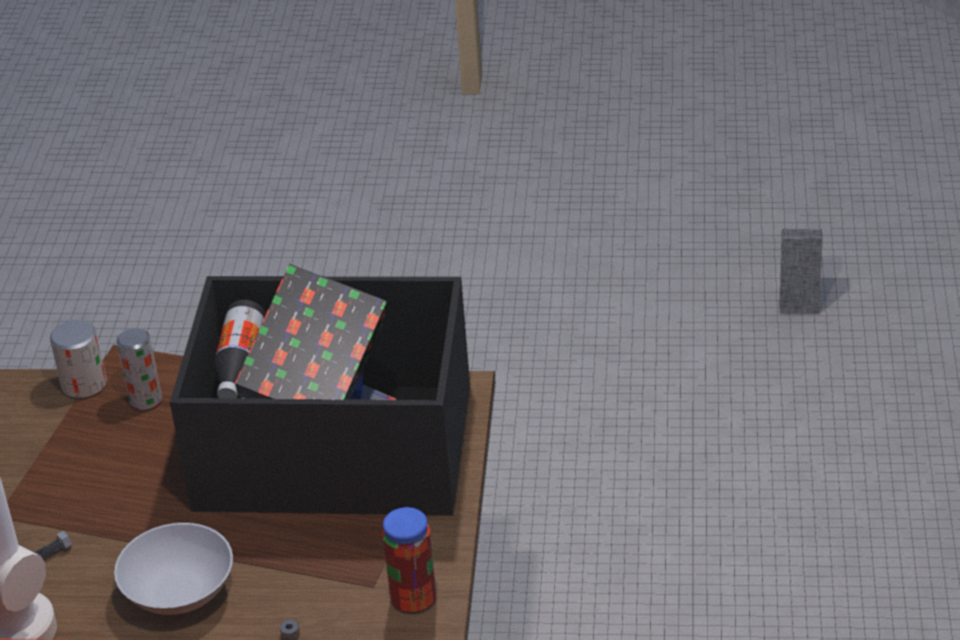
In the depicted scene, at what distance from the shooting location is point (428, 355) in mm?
3396

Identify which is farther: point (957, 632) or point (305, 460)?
point (957, 632)

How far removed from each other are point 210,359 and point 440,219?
1.787m

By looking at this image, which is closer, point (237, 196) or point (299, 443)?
point (299, 443)

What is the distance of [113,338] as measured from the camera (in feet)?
15.689

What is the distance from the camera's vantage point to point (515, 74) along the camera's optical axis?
18.146ft

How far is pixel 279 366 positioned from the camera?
10.355 feet

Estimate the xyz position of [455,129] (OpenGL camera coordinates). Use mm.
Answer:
(-61, 476, -5350)

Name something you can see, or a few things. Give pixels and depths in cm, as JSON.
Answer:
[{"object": "bolt", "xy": [55, 545], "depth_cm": 318.9}]

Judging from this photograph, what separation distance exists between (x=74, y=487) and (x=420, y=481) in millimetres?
556

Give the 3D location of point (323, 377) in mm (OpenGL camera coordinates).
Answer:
(-230, -85, -3153)

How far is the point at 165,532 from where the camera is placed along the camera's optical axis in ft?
10.352

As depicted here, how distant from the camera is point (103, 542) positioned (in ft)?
10.540

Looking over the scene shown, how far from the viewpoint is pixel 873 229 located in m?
4.927

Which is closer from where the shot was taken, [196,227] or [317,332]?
[317,332]

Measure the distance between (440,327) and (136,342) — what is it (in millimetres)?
478

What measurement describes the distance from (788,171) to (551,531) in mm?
1327

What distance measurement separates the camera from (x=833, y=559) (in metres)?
4.121
